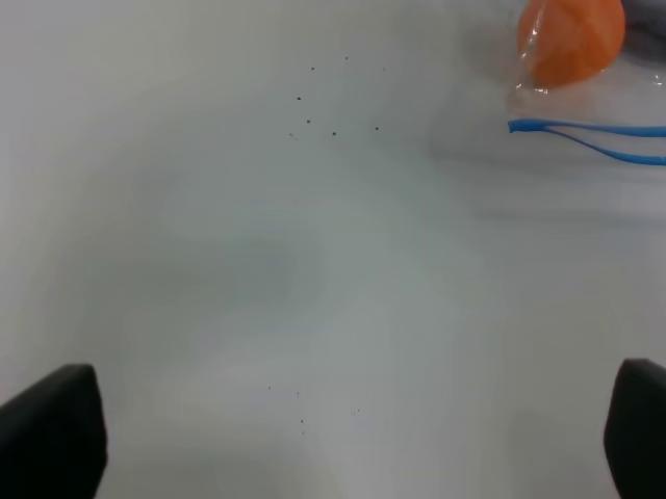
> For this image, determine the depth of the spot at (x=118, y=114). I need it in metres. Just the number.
0.301
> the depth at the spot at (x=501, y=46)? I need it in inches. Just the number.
12.9
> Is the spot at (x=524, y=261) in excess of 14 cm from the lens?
yes
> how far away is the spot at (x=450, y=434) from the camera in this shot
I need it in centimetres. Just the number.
22.8
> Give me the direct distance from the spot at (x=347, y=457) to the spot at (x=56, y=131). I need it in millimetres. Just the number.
199
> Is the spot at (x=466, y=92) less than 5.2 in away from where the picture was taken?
no
